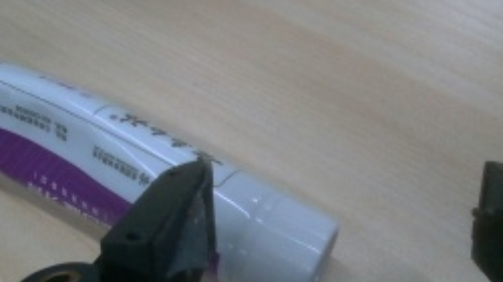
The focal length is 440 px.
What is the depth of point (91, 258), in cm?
13.5
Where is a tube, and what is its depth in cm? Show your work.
Position in the image: (65, 142)
Edges: (74, 208), (123, 109)
Apparent span = sqrt((123 - 74)^2 + (208 - 109)^2) = 110 px
Actual span ≈ 3.3 cm
Distance = focal length * actual span / apparent span = 440 * 3.3 / 110 = 13.2 cm
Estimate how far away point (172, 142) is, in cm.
12.2
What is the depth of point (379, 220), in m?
0.142
